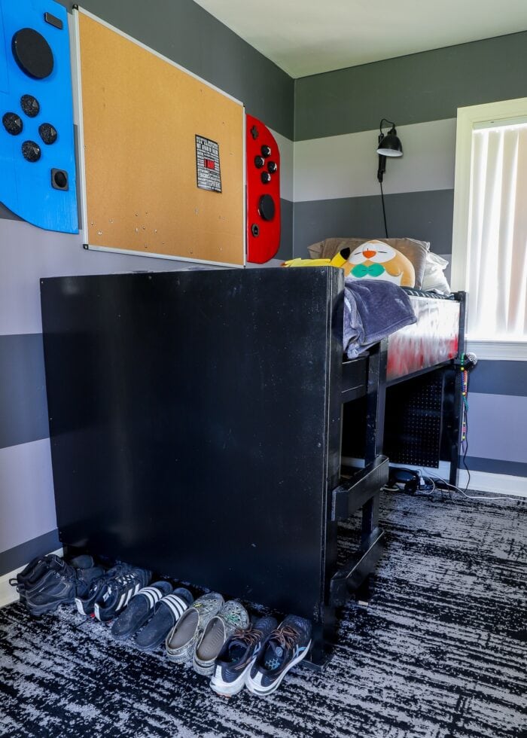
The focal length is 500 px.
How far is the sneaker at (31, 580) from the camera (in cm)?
144.5
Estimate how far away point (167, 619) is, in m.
1.298
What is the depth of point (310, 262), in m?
1.530
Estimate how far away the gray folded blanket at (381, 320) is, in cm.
122.2
